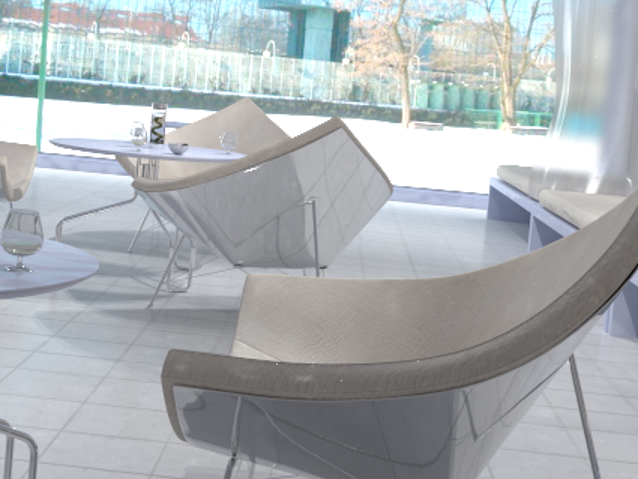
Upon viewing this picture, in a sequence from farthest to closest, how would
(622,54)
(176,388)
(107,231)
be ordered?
(622,54) > (107,231) > (176,388)

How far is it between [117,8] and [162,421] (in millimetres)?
9048

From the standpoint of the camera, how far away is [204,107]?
39.2 feet

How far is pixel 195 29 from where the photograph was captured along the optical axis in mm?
11877

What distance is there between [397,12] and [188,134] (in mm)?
5596

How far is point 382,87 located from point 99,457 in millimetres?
9203

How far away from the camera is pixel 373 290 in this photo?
2.66 metres

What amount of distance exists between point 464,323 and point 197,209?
2.06 meters

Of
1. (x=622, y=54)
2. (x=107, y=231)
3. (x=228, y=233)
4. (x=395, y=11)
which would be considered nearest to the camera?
(x=228, y=233)

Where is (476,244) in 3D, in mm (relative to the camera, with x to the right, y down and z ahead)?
(919, 20, 7927)

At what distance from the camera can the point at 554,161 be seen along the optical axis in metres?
7.36

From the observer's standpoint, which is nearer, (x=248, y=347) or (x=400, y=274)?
(x=248, y=347)

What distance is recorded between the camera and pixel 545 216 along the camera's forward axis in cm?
691

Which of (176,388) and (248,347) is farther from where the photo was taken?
(248,347)

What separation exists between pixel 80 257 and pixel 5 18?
10.2 m

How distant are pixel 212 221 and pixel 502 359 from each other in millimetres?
2694

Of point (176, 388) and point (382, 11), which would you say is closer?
point (176, 388)

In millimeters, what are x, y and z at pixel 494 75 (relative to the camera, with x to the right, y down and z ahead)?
(1554, -1456, 11872)

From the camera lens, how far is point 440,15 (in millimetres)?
11824

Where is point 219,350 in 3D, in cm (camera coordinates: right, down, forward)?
(-31, 35, 420)

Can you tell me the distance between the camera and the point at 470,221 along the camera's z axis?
30.5 ft

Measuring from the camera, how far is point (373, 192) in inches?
182

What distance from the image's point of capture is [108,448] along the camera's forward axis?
9.93ft
